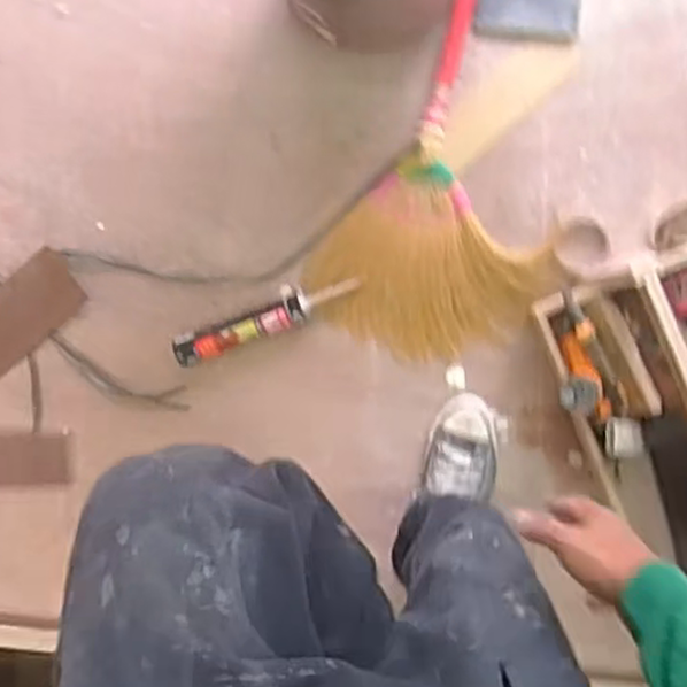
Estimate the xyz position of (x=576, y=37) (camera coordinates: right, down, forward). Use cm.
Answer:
(33.1, -43.6, 117.4)

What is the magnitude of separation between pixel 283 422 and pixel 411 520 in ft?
0.895

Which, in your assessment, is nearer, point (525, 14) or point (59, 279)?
point (525, 14)

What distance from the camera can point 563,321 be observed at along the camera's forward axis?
117.4cm

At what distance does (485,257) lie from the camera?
1232 millimetres

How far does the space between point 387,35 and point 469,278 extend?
378mm

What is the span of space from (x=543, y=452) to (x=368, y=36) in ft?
2.211

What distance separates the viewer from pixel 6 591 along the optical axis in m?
1.387

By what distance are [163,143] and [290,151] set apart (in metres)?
0.196

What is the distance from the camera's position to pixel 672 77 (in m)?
1.182

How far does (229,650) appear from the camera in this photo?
24.24 inches

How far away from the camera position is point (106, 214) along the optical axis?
128.5 cm

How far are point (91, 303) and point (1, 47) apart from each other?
0.419 metres

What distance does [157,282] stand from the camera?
1288 mm

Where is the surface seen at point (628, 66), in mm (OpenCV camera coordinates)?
(409, -397, 1184)

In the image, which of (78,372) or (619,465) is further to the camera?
(78,372)

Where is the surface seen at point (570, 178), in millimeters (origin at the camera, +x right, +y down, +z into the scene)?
(329, -240, 1210)

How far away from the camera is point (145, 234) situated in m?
1.281

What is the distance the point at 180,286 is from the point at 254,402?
21.1 cm

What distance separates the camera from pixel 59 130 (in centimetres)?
127.6

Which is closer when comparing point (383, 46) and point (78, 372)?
point (383, 46)
